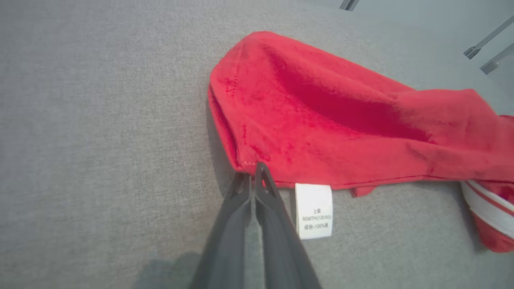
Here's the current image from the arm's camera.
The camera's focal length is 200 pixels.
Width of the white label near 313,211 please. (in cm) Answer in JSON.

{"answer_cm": 2.5}

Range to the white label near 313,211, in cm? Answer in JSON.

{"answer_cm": 12.6}

